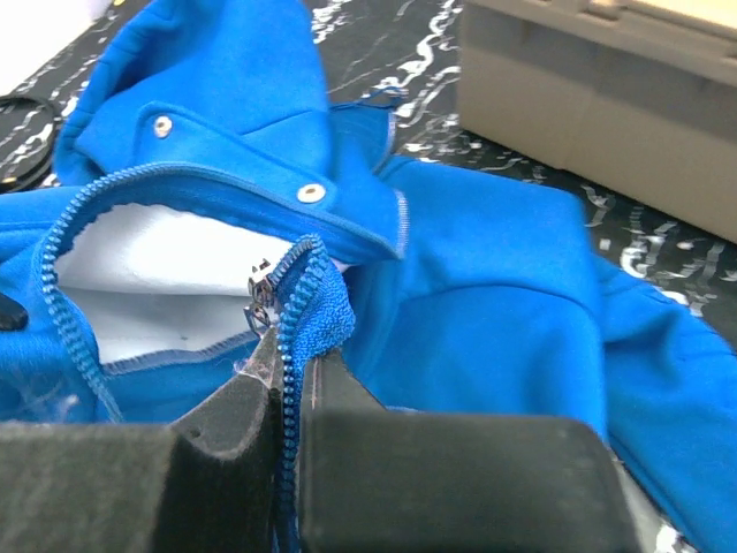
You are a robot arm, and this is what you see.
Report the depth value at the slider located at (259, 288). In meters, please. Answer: 0.137 m, roughly.
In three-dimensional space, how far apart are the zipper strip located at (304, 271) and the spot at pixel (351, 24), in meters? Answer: Close to 0.527 m.
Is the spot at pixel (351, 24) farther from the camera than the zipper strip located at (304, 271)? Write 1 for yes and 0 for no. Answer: 1
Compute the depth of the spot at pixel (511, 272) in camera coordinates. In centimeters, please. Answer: 33.5 cm or so.
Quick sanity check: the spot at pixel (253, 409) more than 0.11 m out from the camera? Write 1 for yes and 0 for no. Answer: 0
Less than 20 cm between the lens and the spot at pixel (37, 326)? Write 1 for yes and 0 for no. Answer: 1
